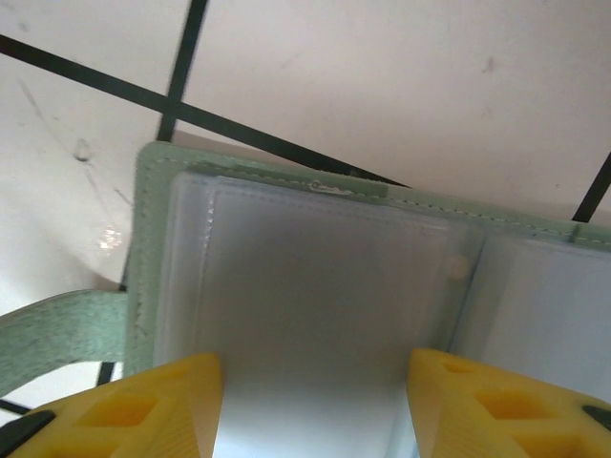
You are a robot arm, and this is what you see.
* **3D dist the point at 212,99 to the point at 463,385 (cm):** 8
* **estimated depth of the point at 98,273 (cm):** 10
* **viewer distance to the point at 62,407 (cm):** 7
